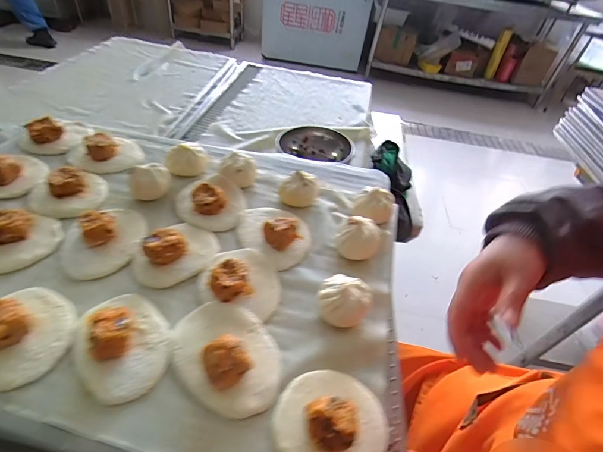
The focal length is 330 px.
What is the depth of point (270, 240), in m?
0.410
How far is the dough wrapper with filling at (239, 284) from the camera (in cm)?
36.6
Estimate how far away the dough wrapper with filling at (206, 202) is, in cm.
45.3
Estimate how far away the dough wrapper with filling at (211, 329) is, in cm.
30.4
